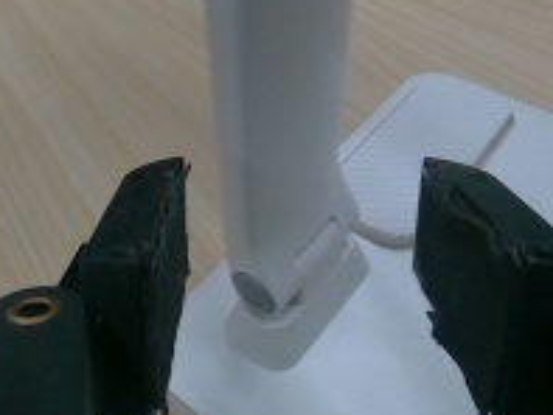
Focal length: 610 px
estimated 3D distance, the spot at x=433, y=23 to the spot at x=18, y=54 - 218 mm
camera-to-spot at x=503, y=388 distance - 77 mm
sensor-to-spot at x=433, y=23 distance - 316 mm
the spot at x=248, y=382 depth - 171 mm
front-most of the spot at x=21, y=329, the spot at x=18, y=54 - the spot at x=21, y=329
